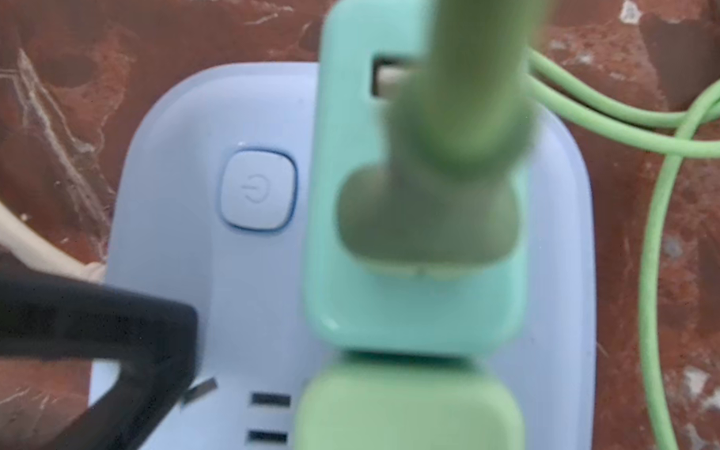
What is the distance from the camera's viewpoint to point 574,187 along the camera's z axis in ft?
0.345

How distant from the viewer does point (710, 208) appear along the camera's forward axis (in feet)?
0.430

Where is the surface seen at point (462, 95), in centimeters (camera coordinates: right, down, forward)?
(0.7, -0.8, 3.6)

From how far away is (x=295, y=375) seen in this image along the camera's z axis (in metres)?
0.107

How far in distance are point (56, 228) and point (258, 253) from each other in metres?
0.069

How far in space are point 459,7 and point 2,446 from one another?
6.26 inches

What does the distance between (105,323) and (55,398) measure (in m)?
0.073

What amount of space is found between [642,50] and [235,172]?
0.109 m

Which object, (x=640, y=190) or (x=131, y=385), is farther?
(x=640, y=190)

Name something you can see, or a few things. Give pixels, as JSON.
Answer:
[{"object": "teal plug", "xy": [349, 302]}, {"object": "light green plug", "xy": [407, 433]}]

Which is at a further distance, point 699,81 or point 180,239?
point 699,81

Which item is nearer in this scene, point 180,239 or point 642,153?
point 180,239

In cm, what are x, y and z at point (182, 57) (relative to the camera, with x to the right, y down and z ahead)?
(-4.8, -4.3, 14.5)

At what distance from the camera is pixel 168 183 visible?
11.2 cm

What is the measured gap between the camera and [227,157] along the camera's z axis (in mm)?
111

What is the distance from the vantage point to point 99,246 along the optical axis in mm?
144

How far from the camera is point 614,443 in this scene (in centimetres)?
13.1

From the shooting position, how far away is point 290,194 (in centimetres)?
10.9
